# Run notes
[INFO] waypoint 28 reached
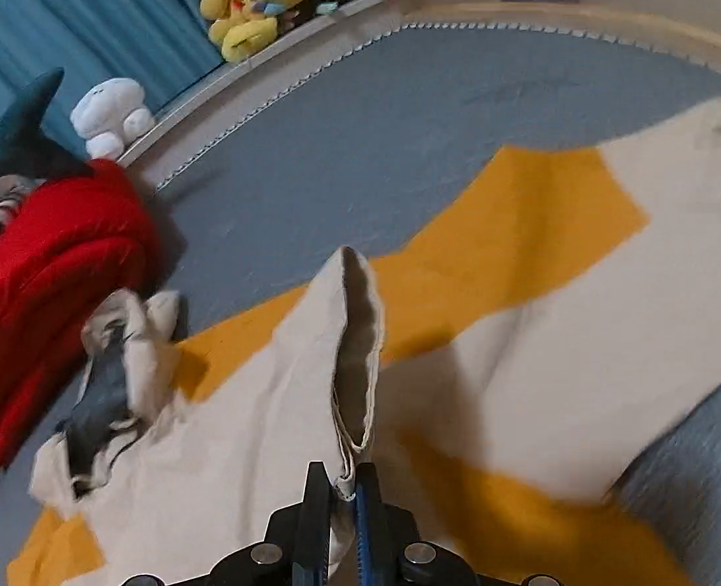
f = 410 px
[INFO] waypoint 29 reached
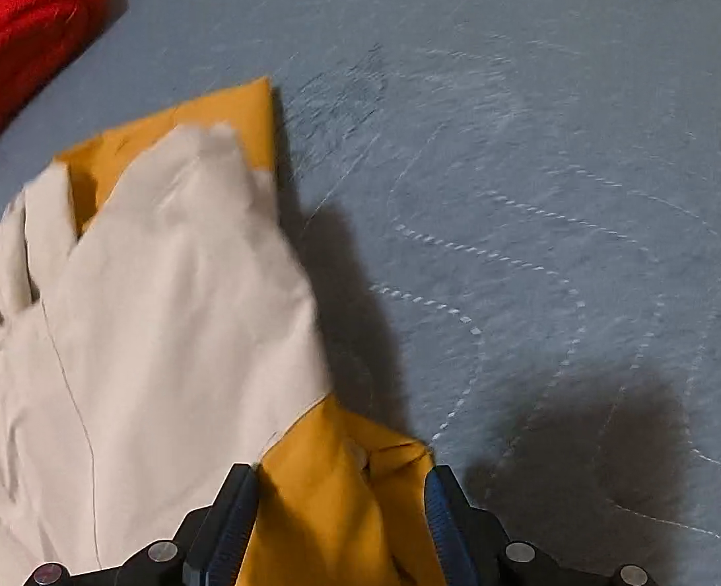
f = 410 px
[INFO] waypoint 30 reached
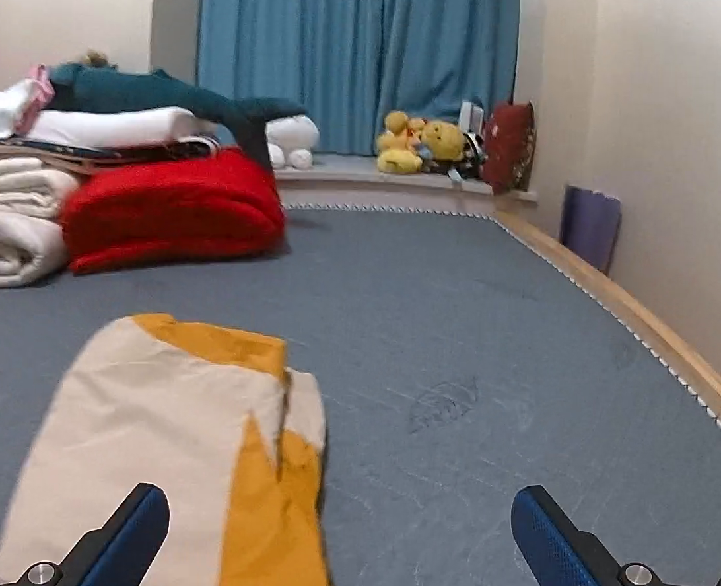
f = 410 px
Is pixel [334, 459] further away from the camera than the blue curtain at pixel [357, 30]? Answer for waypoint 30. Nope
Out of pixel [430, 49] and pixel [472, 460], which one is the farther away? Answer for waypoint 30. pixel [430, 49]
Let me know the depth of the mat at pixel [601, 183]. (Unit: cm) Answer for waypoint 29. 18.1
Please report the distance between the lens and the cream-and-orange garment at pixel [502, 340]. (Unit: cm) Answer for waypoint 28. 22.4
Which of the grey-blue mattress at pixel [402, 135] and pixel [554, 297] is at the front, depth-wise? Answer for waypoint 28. pixel [554, 297]
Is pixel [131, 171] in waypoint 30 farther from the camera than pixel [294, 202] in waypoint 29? Yep
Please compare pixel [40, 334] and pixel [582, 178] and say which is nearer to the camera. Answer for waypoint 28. pixel [582, 178]
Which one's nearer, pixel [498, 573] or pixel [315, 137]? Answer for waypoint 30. pixel [498, 573]
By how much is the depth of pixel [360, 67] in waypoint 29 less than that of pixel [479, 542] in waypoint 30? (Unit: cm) 8.5
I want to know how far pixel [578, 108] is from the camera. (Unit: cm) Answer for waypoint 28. 38.6
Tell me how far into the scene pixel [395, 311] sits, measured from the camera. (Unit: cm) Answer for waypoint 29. 18.5
